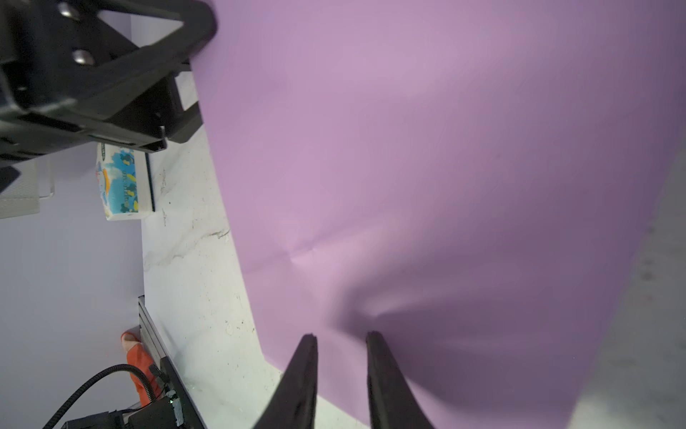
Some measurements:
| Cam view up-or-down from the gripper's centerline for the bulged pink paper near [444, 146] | Up |
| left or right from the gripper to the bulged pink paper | Right |
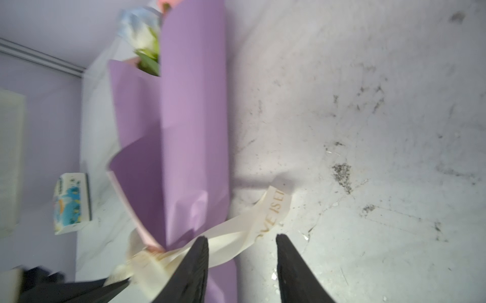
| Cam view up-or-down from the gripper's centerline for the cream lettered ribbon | Down |
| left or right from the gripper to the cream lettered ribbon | Left |
